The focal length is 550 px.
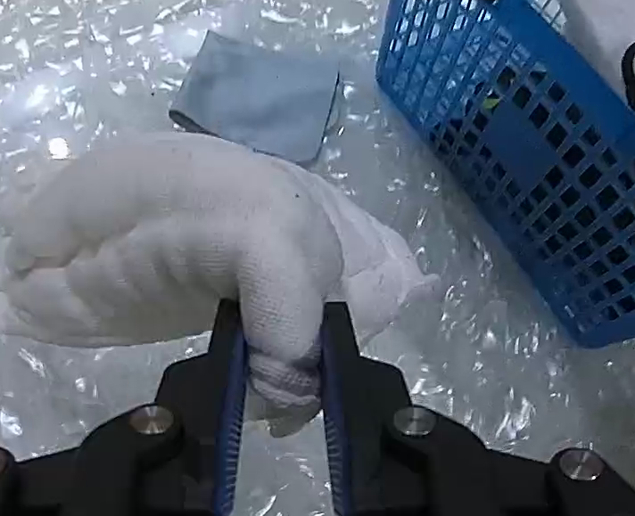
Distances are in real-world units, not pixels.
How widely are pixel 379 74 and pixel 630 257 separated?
0.608ft

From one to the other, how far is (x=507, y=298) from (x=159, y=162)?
22.1cm

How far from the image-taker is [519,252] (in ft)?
0.940

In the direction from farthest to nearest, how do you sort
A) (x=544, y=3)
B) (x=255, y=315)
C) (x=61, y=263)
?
1. (x=544, y=3)
2. (x=61, y=263)
3. (x=255, y=315)

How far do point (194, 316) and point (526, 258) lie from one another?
0.206m

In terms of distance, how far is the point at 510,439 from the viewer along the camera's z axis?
25.8cm

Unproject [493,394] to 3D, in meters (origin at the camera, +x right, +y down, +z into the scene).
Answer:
(0.090, 0.072, 0.265)

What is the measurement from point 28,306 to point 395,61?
9.29 inches

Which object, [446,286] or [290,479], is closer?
[290,479]

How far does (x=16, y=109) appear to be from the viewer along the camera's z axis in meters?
0.275

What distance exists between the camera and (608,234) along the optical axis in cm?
22.1

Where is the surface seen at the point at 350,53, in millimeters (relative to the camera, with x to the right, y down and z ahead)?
(23, -132, 339)

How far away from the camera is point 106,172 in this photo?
134 mm

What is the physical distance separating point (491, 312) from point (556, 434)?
0.255ft

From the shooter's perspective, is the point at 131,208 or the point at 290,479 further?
the point at 290,479

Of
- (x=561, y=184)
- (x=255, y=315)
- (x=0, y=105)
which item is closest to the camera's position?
(x=255, y=315)

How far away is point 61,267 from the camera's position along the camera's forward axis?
0.476 ft

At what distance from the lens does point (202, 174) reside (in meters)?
0.119

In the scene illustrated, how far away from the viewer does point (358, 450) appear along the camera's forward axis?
0.264 ft

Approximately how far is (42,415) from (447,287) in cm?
21.0

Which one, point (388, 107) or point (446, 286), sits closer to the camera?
point (446, 286)

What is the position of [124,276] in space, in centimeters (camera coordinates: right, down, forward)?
(-4.9, 0.6, 13.3)

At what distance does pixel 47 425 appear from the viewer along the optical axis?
0.714 ft
